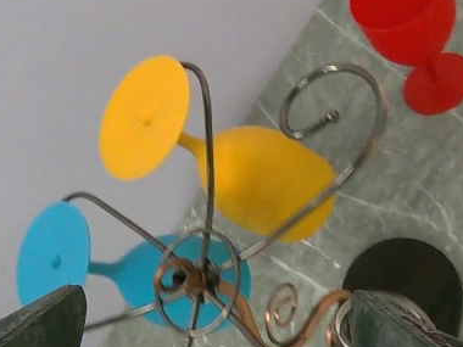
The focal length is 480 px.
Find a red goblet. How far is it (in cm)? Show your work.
Location: (401, 1)
Endpoints: (369, 40), (455, 20)
Apparent size = √((455 - 369)² + (40 - 20)²) = 88 px
Actual size ≈ 7.5 cm
Distance = focal length · actual size / apparent size = 480 · 7.5 / 88 = 40.9 cm
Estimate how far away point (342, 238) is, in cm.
55.2
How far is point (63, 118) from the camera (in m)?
0.528
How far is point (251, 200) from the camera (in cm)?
33.3
